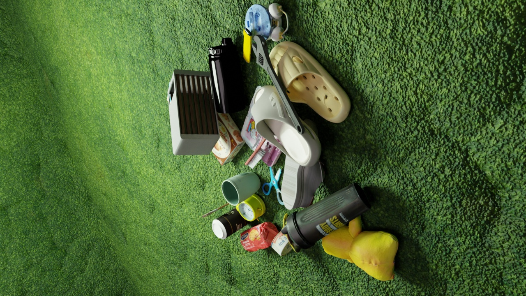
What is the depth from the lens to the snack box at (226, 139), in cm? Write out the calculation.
Edge pixels: (228, 114), (221, 165)
Actual span parallel to the image plane ≈ 16.7 cm
Span in the image = √((228 − 221)² + (165 − 114)²) = 51 px
Focal length ≈ 380 px
Distance from the camera = focal length × actual span / span in the image = 380 × 16.7 / 51 = 124.4 cm
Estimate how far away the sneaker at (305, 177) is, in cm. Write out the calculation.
Edge pixels: (309, 119), (296, 208)
Actual span parallel to the image plane ≈ 23.0 cm
Span in the image = √((309 − 296)² + (208 − 119)²) = 90 px
Distance from the camera = focal length × actual span / span in the image = 380 × 23.0 / 90 = 97.1 cm
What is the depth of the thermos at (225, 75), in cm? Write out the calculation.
Edge pixels: (223, 38), (235, 112)
Actual span parallel to the image plane ≈ 21.2 cm
Span in the image = √((235 − 223)² + (112 − 38)²) = 75 px
Distance from the camera = focal length × actual span / span in the image = 380 × 21.2 / 75 = 107.4 cm
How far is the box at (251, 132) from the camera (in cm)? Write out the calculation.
Edge pixels: (257, 86), (268, 166)
Actual span parallel to the image plane ≈ 22.7 cm
Span in the image = √((268 − 257)² + (166 − 86)²) = 81 px
Distance from the camera = focal length × actual span / span in the image = 380 × 22.7 / 81 = 106.5 cm
